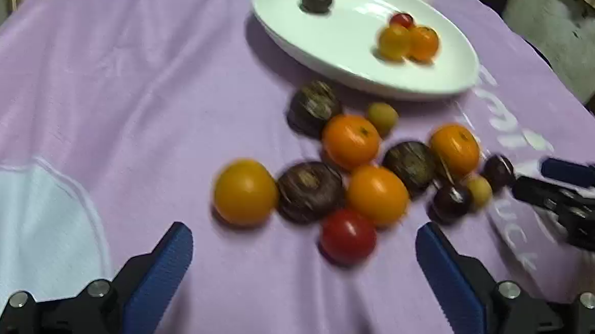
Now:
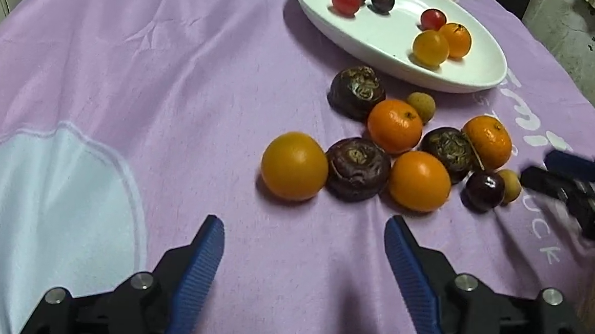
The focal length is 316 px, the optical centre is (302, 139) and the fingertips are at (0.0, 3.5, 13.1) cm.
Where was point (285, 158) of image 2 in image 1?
[234, 186]
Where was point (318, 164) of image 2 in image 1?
[266, 191]
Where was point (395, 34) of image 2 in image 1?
[358, 43]
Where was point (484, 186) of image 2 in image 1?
[449, 199]
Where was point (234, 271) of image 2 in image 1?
[194, 294]
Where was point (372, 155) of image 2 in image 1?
[323, 177]
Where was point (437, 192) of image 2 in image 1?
[394, 207]
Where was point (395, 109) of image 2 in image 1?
[350, 125]
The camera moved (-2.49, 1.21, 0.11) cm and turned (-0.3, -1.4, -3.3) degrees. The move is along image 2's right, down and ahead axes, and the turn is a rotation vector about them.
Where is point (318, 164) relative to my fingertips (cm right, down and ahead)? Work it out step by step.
Same point in image 1: (266, 191)
Lens distortion: small
With the camera's turn undone = (266, 191) rotated by (0.3, 1.4, 3.3) degrees = (271, 187)
Shift in x = 271 − 318 = -47 px
Pixels from centre = 271 − 302 = -31 px
Depth = (focal length × move right − pixels from centre × move ahead) / shift = (316 × (-2.49) − (-31) × 0.11) / (-47) = (-786.84 − (-3.41)) / (-47) = -783.43 / (-47) = 16.7 cm
Right of the camera = (x − centre x) × depth / focal length = (318 − 302) × 16.7 / 316 = 0.8 cm
Down from the camera = (y − centre y) × depth / focal length = (164 − 139) × 16.7 / 316 = 1.3 cm
From the fingertips = (right, down, depth) − fingertips = (0.8, 1.3, 16.7) − (0.0, 3.5, 13.1) = (0.8, -2.2, 3.6) cm
If I closed now, would that point be between the fingertips? no
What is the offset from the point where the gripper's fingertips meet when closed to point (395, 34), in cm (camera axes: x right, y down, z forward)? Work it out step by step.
Same point in image 1: (358, 43)
Lens distortion: too large to triangulate
Depth by eye ≈ 32.1 cm
Right of the camera ≈ 10.1 cm
Down from the camera ≈ -11.6 cm
From the fingertips = (right, down, depth) − fingertips = (10.1, -11.6, 32.1) − (0.0, 3.5, 13.1) = (10.1, -15.1, 19.0) cm
If I closed now, would that point be between the fingertips? no
